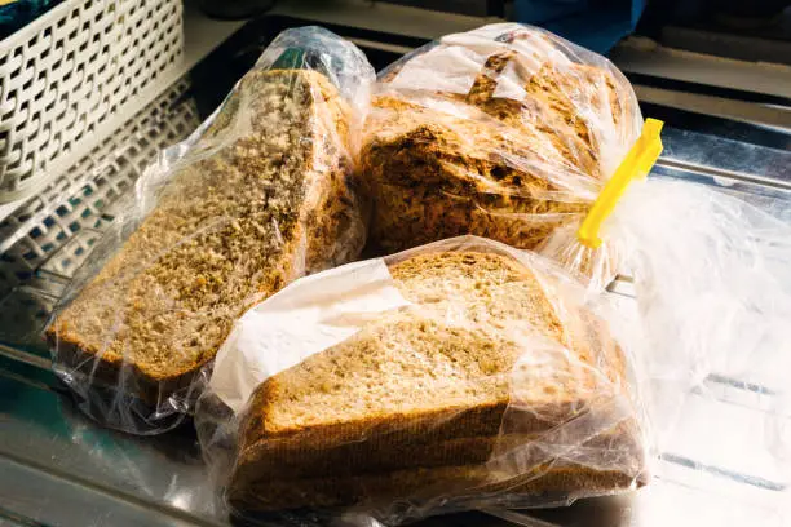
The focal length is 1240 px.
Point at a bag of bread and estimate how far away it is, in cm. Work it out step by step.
Pixel: (217, 233)
Edge pixels: (82, 407), (357, 51)
Size in the image = √((357 − 82)² + (407 − 51)²) = 450 px
True size ≈ 23.3 cm
Distance = focal length × true size ÷ size in the image = 1240 × 23.3 ÷ 450 = 64.2 cm
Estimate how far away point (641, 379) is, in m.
0.59
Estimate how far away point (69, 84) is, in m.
0.73
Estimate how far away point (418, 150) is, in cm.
62.2
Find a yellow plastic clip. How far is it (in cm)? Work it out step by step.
Pixel: (622, 181)
Edge pixels: (582, 242), (662, 122)
Size in the image = √((662 − 582)² + (242 − 122)²) = 144 px
True size ≈ 7.4 cm
Distance = focal length × true size ÷ size in the image = 1240 × 7.4 ÷ 144 = 63.7 cm
